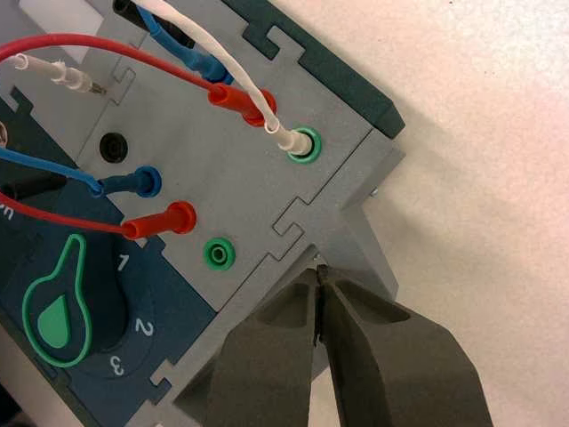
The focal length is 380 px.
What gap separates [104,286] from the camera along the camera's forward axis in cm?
18.0

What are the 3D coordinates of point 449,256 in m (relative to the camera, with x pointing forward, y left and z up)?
(0.218, -0.097, -0.025)

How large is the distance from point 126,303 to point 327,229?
108mm

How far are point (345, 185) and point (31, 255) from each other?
17.6cm

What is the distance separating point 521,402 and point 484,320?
0.052 meters

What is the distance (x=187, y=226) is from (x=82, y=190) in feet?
0.210

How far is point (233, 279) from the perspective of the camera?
0.537 ft

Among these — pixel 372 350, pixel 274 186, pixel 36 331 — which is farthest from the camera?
pixel 36 331

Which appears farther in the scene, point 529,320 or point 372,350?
point 529,320

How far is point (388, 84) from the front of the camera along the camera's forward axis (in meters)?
0.219

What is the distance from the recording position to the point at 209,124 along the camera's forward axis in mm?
159

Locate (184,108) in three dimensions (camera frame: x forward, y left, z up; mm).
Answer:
(162, 42, 45)

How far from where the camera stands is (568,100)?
0.624 ft

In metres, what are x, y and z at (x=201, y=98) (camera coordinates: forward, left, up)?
(0.159, 0.035, 0.048)

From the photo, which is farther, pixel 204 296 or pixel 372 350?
pixel 204 296

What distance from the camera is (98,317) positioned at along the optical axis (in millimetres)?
175

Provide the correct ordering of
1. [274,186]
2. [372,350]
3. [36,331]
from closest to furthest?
[372,350] → [274,186] → [36,331]

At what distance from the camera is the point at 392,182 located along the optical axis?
0.223 m

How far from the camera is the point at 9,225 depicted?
0.213 metres

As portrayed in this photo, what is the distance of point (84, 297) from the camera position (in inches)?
6.77

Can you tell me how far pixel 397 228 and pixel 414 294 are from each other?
4.2 centimetres

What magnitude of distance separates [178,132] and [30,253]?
4.58 inches
